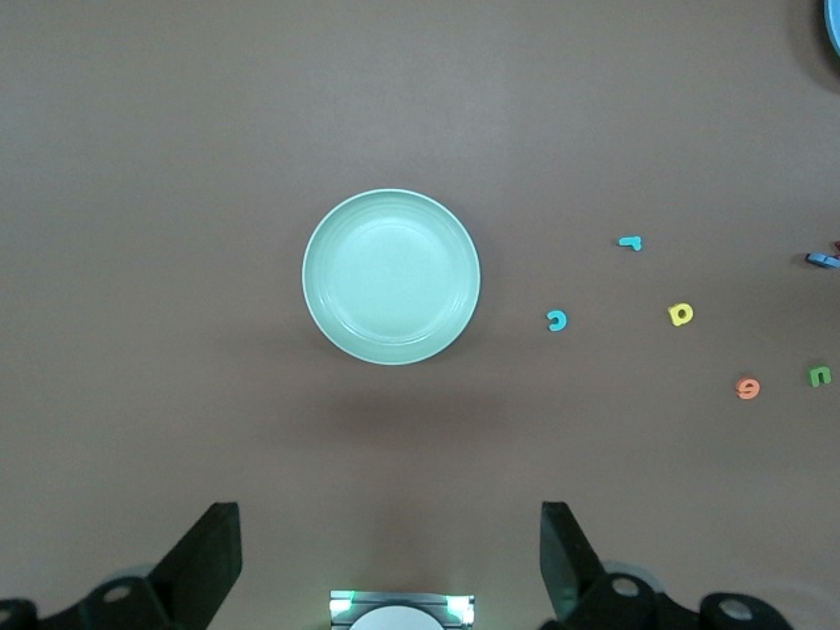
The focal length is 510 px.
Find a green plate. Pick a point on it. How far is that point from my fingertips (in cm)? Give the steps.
Where the fingertips would meet: at (392, 513), depth ≈ 16.4 cm
Green plate: at (391, 277), depth ≈ 58.6 cm
Forward = object depth - fingertip depth = 58.6 - 16.4 = 42.2 cm
Right of the fingertips ≈ -2.7 cm
Down from the fingertips ≈ -11.2 cm
Straight-line distance = sqrt(forward^2 + right^2 + down^2) = sqrt(42.2^2 + (-2.7)^2 + (-11.2)^2) = 43.7 cm
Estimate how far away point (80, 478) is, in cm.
64.5
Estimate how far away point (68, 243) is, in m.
0.582
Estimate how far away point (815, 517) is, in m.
0.664
